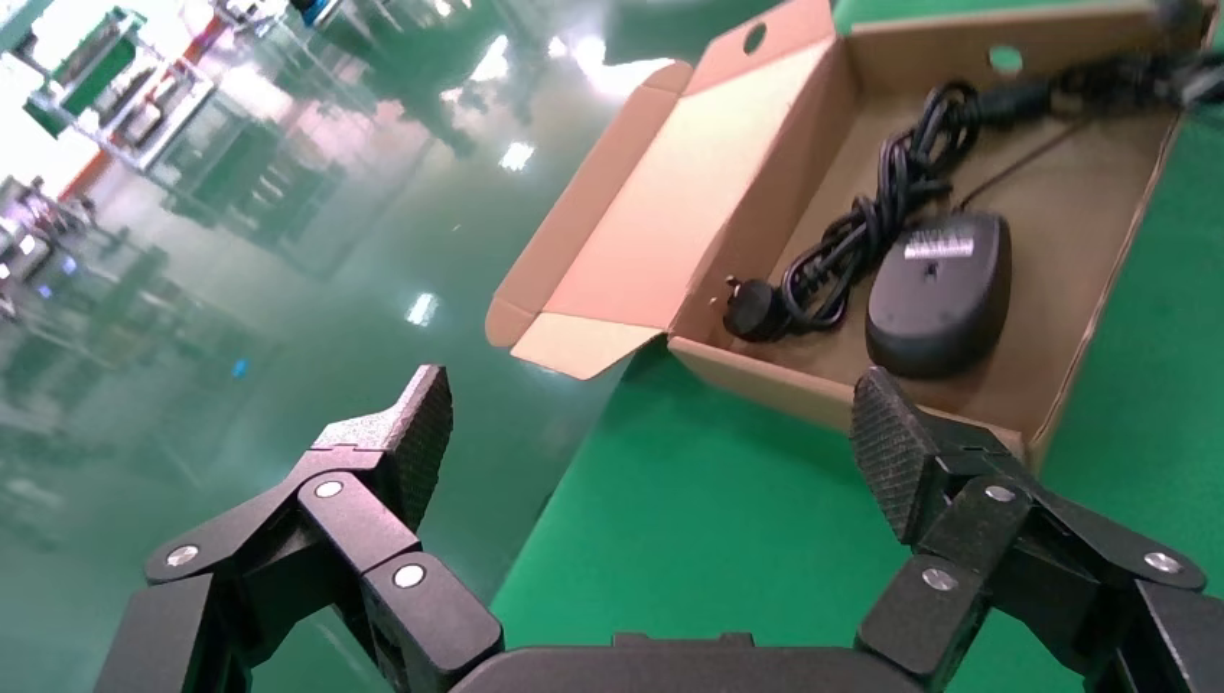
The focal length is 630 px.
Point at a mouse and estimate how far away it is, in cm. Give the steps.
Pixel: (941, 289)
Endpoints: (938, 218), (938, 377)
Span in the image = 377 - 218 = 159 px
Real span: about 7.9 cm
Depth = focal length * real span / span in the image = 630 * 7.9 / 159 = 31.3 cm
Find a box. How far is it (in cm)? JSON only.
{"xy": [728, 165], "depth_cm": 40.7}
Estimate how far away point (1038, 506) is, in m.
0.106
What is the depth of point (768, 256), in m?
0.395
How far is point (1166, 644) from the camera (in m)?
0.078
